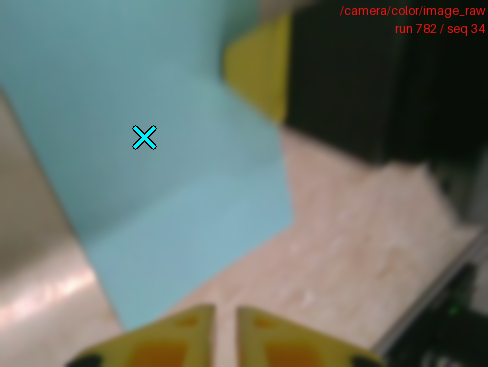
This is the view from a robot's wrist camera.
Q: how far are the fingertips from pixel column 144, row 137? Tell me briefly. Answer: Estimated at 7.0 centimetres.
